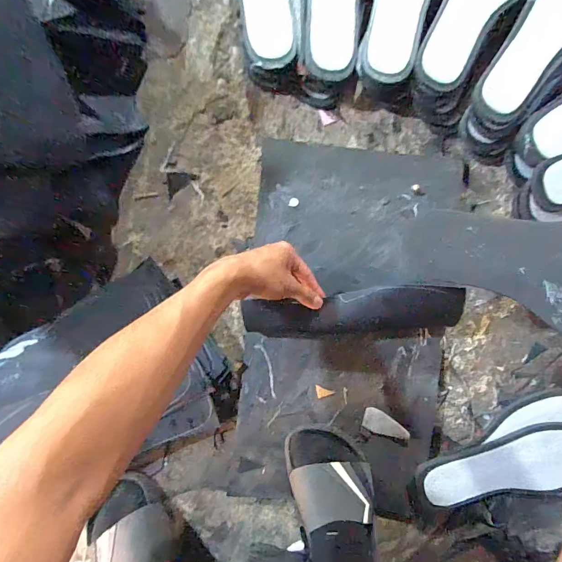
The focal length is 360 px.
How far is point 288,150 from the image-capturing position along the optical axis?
1.871 feet

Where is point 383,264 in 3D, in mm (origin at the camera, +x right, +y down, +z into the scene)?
(147, -20, 506)

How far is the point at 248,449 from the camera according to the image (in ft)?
1.637

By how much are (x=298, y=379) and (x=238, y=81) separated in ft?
1.427

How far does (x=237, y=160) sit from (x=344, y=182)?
0.521ft

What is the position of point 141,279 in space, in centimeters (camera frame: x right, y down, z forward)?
(-19.3, 0.4, 55.7)

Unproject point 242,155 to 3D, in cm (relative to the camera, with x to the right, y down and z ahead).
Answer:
(-5.0, -17.7, 57.6)

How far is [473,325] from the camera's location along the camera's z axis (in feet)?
1.655

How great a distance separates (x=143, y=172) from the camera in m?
0.576

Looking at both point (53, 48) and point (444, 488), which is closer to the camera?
point (444, 488)

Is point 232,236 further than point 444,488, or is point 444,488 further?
point 232,236

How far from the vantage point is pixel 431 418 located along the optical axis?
479 mm

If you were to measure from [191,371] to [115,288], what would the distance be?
0.168 m

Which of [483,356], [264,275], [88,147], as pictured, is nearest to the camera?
[264,275]

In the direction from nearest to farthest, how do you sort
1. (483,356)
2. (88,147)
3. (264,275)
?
(264,275) → (483,356) → (88,147)

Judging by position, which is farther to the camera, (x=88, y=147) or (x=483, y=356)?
(x=88, y=147)

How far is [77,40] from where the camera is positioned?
51.9cm

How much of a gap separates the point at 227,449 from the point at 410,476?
26.7cm

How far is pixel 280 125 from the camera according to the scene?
57.8cm

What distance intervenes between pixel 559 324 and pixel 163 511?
540 mm

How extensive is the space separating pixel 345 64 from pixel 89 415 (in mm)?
507

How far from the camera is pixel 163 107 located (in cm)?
57.1

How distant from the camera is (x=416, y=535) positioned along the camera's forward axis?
1.505 feet
